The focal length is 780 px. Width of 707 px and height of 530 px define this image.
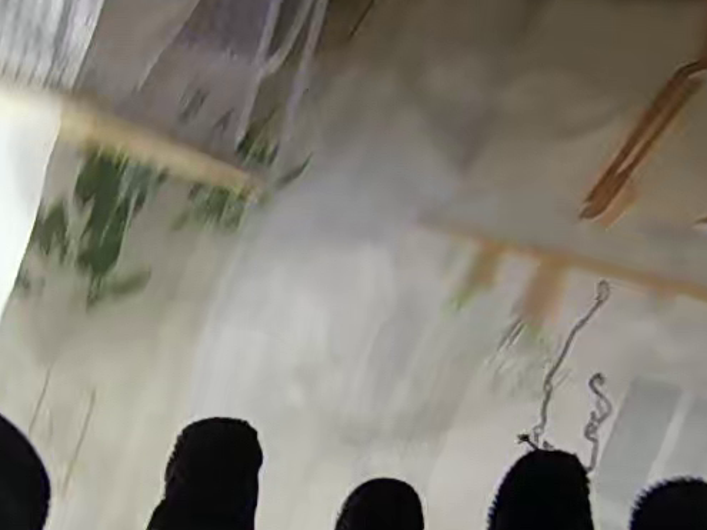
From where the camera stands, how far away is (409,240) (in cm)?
72.9

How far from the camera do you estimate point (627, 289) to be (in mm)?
620

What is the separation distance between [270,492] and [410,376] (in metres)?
0.17

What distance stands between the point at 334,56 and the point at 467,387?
15.95 inches

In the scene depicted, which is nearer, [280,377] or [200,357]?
[280,377]

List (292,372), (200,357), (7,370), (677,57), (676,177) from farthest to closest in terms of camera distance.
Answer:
(7,370) > (200,357) > (292,372) > (677,57) > (676,177)

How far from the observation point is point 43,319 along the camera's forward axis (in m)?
0.95

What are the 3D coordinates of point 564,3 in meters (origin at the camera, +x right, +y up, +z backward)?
(0.191, 0.234, -0.760)

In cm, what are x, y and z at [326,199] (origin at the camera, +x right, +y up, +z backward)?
(-2.9, 6.3, -79.5)

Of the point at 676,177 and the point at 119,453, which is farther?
the point at 119,453

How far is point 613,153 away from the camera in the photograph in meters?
0.67

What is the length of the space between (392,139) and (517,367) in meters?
0.27

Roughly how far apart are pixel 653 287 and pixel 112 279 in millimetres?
600

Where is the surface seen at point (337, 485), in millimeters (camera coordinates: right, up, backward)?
(-15, -197, -682)

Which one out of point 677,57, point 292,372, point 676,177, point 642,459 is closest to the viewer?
point 642,459

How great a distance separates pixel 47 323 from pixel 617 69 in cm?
69.2

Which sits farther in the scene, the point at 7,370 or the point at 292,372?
the point at 7,370

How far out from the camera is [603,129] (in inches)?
26.97

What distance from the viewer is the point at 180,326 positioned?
33.00 inches

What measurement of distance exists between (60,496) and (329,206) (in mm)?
449

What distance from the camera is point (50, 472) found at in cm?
86.8

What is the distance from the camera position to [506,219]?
0.69 m

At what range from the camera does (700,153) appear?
2.101 feet
